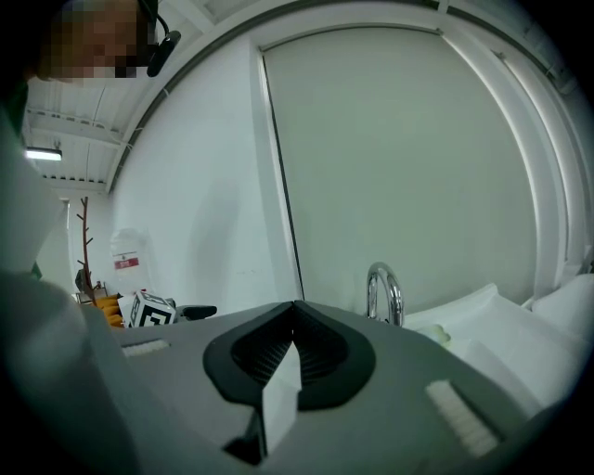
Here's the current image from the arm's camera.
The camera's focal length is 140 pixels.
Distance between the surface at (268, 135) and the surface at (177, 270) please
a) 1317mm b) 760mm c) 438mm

b

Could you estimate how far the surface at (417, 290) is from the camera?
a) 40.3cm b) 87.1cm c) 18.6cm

a

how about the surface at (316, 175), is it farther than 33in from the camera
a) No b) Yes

a

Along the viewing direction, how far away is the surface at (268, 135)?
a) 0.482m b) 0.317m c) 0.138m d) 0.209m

a

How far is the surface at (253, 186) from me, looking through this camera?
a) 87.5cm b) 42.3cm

b

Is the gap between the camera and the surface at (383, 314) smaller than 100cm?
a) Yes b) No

a

